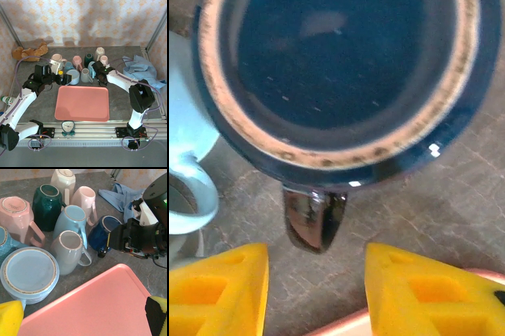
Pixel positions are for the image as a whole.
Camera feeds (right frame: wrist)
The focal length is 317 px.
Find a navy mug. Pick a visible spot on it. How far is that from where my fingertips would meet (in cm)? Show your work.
Where the fingertips would meet: at (317, 258), depth ≈ 9.3 cm
Navy mug: at (345, 53), depth ≈ 8.0 cm
Ahead = object depth - fingertip depth = 8.0 - 9.3 = -1.3 cm
Right of the fingertips ≈ 0.7 cm
Down from the fingertips ≈ -5.7 cm
Straight-line distance = √(ahead² + right² + down²) = √((-1.3)² + 0.7² + (-5.7)²) = 5.9 cm
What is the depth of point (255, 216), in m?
0.175
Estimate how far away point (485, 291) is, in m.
0.063
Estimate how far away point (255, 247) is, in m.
0.085
